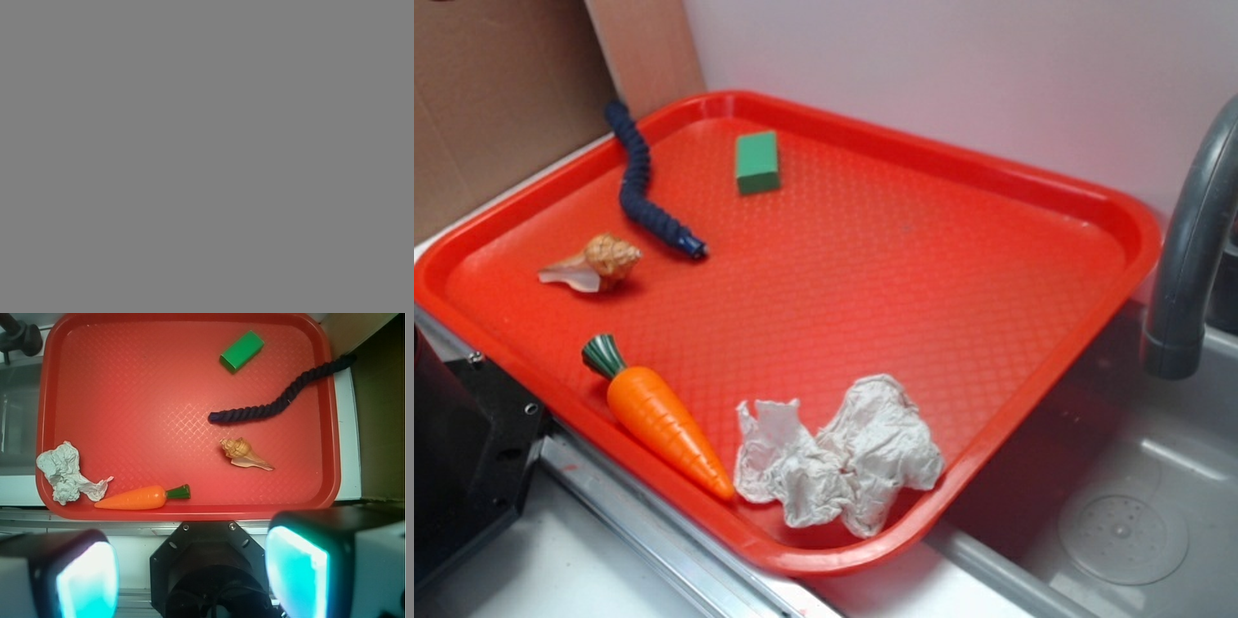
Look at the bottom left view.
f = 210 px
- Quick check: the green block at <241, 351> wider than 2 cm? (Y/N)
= Y
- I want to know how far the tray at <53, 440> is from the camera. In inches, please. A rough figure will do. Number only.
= 11
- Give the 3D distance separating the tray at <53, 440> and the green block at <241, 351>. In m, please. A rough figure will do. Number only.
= 0.29
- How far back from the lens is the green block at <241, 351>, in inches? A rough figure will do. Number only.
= 11
